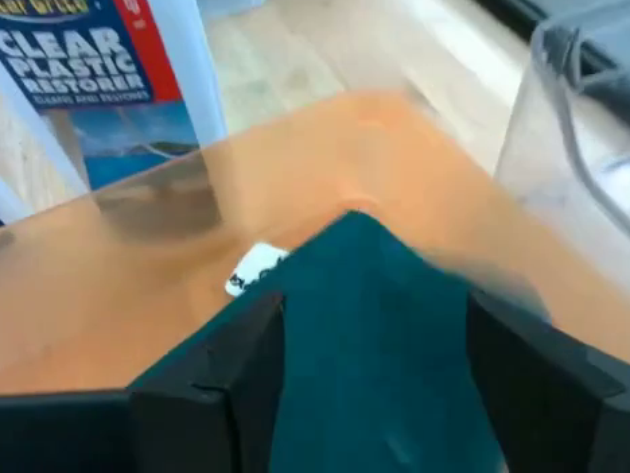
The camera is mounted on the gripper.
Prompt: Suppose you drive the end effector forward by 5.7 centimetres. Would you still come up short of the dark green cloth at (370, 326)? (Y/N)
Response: Y

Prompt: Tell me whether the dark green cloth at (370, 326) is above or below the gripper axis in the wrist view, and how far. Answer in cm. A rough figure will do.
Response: Down by 5 centimetres

